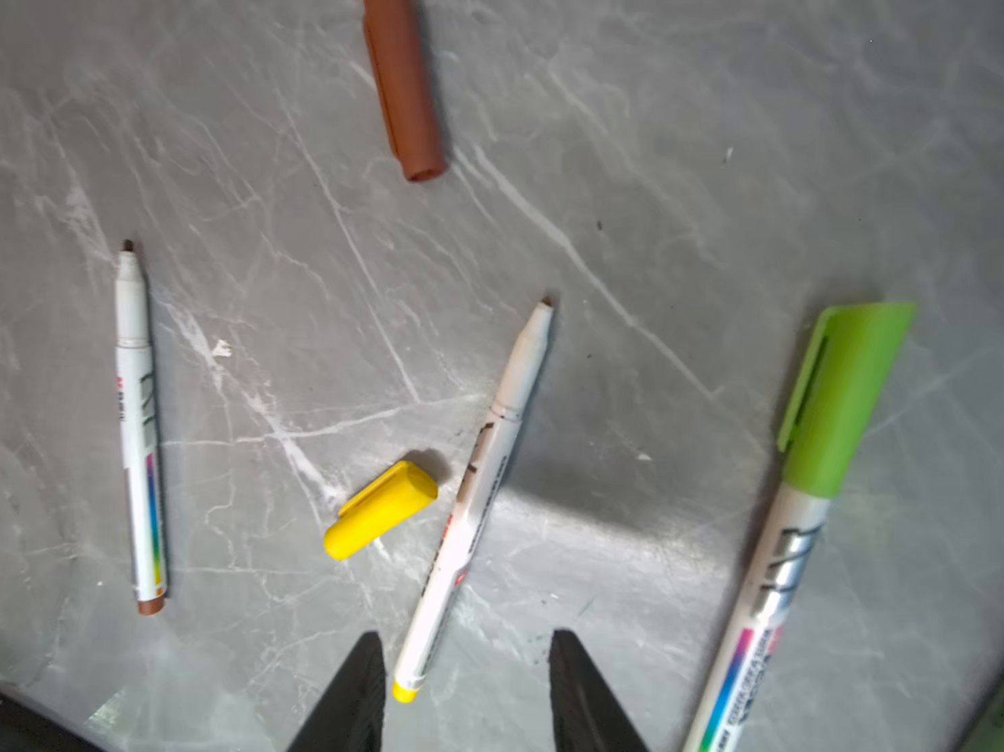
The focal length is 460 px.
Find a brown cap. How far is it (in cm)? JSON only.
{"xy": [394, 43], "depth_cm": 10.7}
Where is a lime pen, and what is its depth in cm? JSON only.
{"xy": [859, 334], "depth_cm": 9.5}
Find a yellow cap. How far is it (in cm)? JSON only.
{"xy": [398, 496], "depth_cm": 13.3}
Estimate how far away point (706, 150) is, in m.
0.104
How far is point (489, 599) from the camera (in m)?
0.144
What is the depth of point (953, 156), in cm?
9.2
